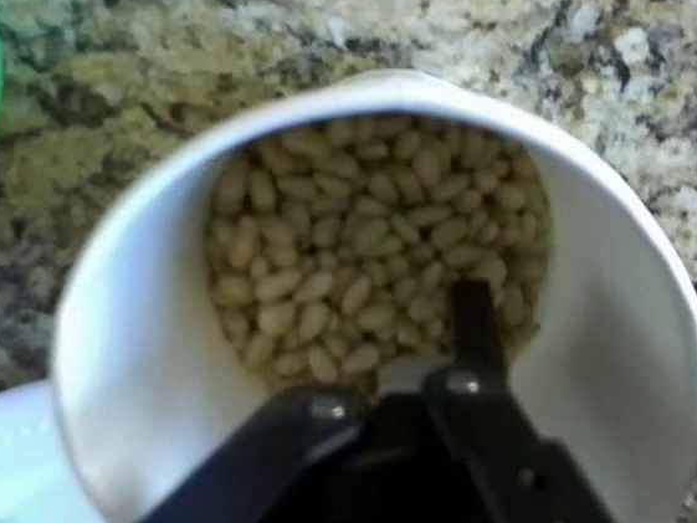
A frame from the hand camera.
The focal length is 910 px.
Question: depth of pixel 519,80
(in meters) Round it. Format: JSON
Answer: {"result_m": 0.22}

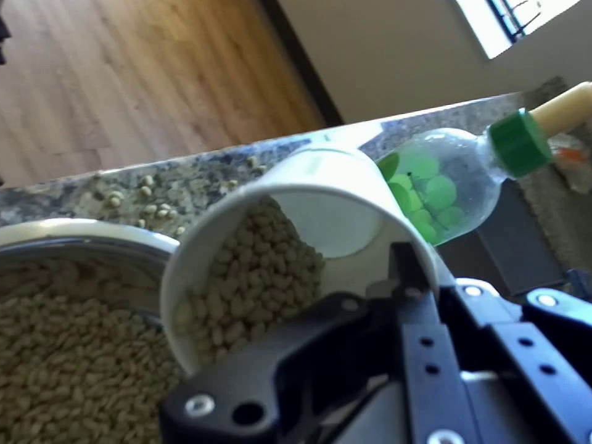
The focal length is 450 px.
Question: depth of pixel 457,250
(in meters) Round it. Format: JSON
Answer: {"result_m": 1.06}

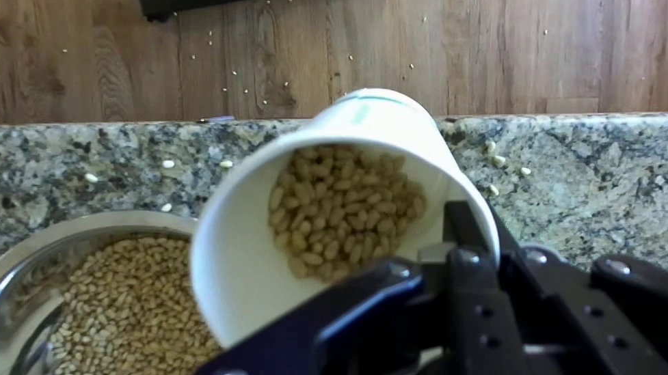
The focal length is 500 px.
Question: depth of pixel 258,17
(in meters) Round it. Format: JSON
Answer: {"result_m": 1.24}

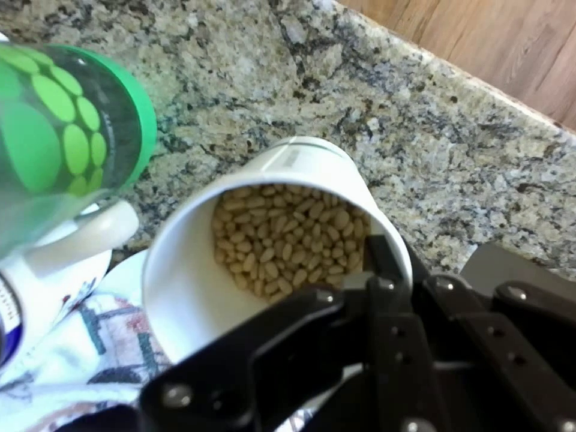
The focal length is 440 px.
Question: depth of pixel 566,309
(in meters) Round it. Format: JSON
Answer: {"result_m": 0.11}

